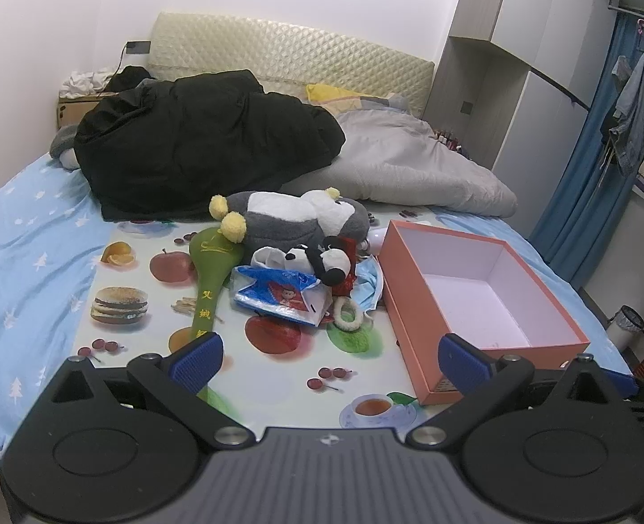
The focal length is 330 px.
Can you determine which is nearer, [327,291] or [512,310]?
[327,291]

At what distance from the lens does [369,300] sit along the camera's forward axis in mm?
577

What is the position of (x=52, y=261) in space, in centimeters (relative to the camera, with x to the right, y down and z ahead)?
(-49.4, 0.1, 46.5)

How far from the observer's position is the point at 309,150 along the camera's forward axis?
0.741 metres

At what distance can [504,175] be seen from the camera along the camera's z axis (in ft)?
6.480

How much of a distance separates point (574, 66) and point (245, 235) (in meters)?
2.395

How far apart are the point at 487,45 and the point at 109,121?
2004mm

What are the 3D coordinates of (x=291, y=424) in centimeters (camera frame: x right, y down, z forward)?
(-3.8, 19.7, 37.2)

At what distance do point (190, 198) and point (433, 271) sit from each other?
1.827 ft

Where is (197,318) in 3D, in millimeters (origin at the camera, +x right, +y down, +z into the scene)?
(-173, 79, 437)

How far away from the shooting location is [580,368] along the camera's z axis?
0.074m

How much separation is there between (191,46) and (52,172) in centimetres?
135.7

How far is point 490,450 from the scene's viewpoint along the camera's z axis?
1.98 inches

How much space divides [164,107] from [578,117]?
2565 millimetres

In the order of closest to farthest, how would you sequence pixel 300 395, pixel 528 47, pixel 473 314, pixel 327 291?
pixel 300 395 < pixel 327 291 < pixel 473 314 < pixel 528 47

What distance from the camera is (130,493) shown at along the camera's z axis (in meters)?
0.039

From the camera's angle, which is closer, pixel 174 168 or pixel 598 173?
pixel 174 168

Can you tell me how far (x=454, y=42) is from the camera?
177.4cm

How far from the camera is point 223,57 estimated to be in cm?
167.9

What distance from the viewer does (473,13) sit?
4.813 ft

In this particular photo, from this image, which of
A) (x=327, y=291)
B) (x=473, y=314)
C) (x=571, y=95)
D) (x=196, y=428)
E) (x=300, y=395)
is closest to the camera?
(x=196, y=428)

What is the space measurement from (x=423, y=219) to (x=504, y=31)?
142.5 centimetres

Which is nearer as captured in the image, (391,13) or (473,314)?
(473,314)
